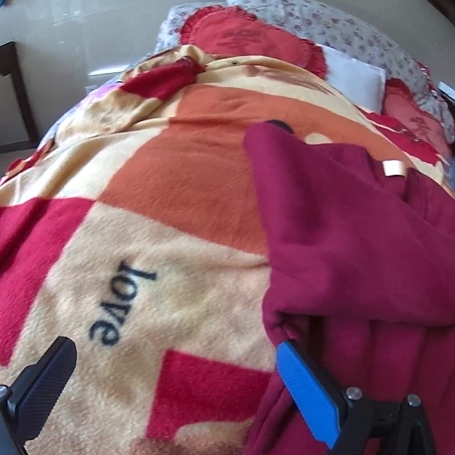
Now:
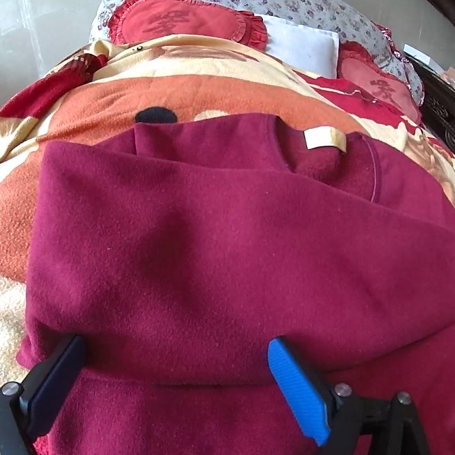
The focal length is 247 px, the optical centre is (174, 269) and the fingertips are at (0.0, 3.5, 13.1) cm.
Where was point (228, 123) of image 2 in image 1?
[337, 148]
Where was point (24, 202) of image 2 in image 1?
[182, 167]
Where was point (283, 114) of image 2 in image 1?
[366, 147]
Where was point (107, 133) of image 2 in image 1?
[237, 132]
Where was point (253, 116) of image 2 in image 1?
[353, 147]
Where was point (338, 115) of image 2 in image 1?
[397, 151]
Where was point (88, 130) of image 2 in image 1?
[221, 124]
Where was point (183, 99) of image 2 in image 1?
[297, 119]
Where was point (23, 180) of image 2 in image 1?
[170, 149]
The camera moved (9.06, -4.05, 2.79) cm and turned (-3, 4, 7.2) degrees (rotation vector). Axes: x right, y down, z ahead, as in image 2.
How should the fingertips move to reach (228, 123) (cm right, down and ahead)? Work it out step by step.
In image 1: (337, 148)
Lens distortion: too large to triangulate
Depth ≈ 17.0 cm
Right of the camera ≈ 4.3 cm
Down from the camera ≈ -11.8 cm
Offset = (right, down, depth) - fingertips = (4.3, -11.8, 17.0) - (0.0, 3.5, 13.1) = (4.3, -15.3, 3.9) cm
Would closing now pinch that exact spot? no
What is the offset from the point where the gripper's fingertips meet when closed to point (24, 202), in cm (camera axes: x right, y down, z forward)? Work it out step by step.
In image 1: (182, 167)
Lens distortion: too large to triangulate
Depth ≈ 15.2 cm
Right of the camera ≈ -11.0 cm
Down from the camera ≈ -4.9 cm
Offset = (right, down, depth) - fingertips = (-11.0, -4.9, 15.2) - (0.0, 3.5, 13.1) = (-11.0, -8.4, 2.1) cm
Would closing now pinch that exact spot? no
